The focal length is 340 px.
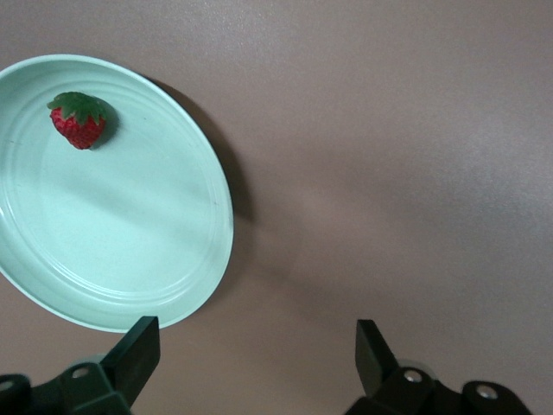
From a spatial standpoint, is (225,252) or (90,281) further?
(90,281)

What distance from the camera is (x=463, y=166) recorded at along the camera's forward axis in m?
0.22

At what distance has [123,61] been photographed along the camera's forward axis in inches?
8.59

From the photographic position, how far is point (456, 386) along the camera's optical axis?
274 mm

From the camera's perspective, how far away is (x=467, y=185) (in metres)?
0.22

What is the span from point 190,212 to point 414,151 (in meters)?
0.16

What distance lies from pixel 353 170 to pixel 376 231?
0.154 feet

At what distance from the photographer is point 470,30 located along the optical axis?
19.1 centimetres

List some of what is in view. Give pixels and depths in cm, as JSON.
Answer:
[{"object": "pale mint-green round shallow plate", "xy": [185, 293], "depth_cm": 25.4}]

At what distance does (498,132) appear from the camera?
8.17 inches

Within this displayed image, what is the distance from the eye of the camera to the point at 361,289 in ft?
0.83

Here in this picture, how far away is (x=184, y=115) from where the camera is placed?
197 mm

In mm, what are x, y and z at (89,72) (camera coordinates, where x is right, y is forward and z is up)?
(-118, 206, 86)

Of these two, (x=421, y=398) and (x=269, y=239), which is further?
(x=269, y=239)

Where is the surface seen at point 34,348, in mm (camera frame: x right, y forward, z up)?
(-230, 312, -129)

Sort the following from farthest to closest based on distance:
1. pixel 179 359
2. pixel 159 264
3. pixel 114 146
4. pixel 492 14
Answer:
1. pixel 179 359
2. pixel 159 264
3. pixel 114 146
4. pixel 492 14

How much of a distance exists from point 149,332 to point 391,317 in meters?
0.19

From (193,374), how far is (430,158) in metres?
0.27
